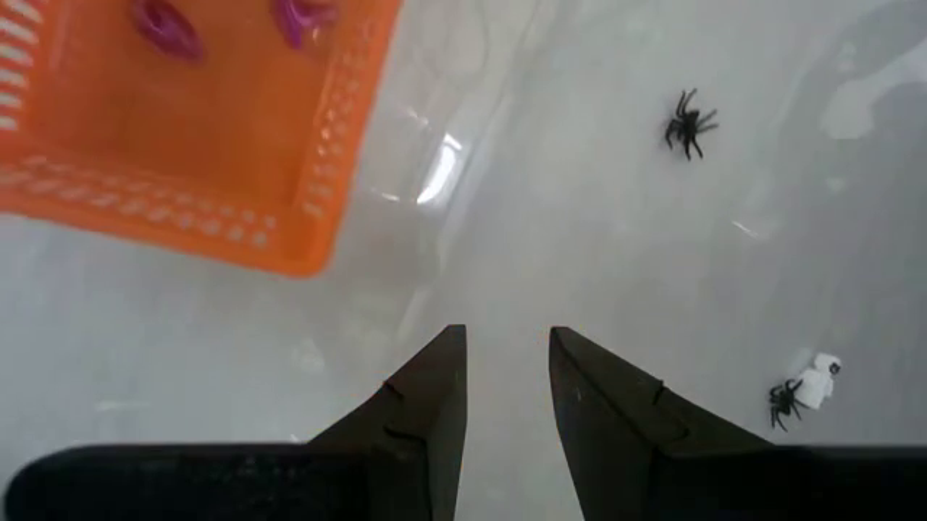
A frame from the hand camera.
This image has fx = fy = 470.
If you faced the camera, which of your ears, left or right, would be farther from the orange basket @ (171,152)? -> Left.
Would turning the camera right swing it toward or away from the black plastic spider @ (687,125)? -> Toward.
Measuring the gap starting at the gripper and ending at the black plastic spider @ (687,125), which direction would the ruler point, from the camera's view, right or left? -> Right.
